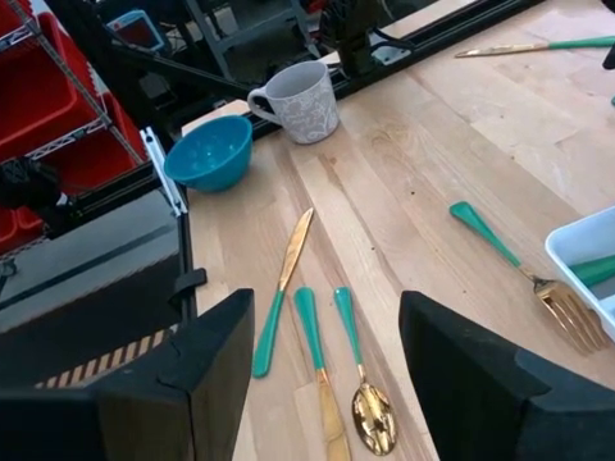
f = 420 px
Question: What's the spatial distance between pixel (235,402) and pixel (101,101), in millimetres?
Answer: Around 1752 mm.

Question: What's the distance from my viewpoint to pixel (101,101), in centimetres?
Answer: It's roughly 156 cm from the lens.

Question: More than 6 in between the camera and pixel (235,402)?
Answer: No.

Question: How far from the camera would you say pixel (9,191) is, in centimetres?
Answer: That's 64 cm.

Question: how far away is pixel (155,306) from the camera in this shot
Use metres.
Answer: It's 1.80 m away.

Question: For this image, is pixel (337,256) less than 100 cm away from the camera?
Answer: Yes.

